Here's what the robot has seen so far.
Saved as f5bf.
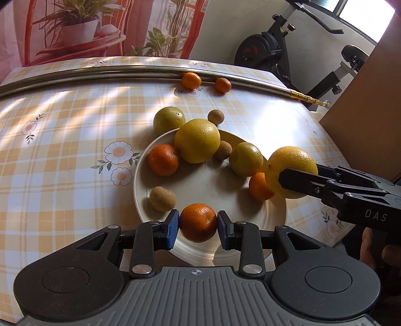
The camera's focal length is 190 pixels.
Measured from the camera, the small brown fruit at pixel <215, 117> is 30.6 cm away.
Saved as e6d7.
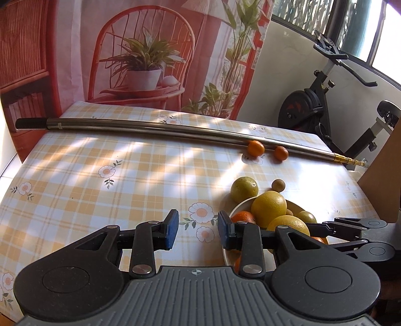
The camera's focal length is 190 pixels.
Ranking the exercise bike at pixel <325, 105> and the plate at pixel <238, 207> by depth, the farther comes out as the exercise bike.
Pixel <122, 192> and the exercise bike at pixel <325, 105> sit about 127.6 cm from each other.
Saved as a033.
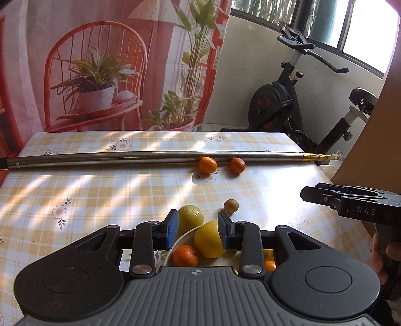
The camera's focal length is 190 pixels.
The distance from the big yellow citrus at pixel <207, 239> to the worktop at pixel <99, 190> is 22.5 cm.
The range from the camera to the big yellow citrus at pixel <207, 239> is 24.5 cm.
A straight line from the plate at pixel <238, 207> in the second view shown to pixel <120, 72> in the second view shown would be 57.4 cm long.
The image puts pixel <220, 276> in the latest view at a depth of 5.7 cm.
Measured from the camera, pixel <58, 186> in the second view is 25.0 cm away.
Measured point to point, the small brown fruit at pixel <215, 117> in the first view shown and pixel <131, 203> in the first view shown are 19.5 cm apart.
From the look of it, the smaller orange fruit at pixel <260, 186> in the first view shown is 23.1 cm from the camera.
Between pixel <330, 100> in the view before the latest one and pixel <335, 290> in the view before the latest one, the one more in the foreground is pixel <335, 290> in the view before the latest one.
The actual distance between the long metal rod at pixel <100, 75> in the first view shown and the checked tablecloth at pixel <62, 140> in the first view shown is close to 16.8 cm.
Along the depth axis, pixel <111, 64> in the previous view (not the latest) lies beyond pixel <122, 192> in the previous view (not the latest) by 22.0 cm.
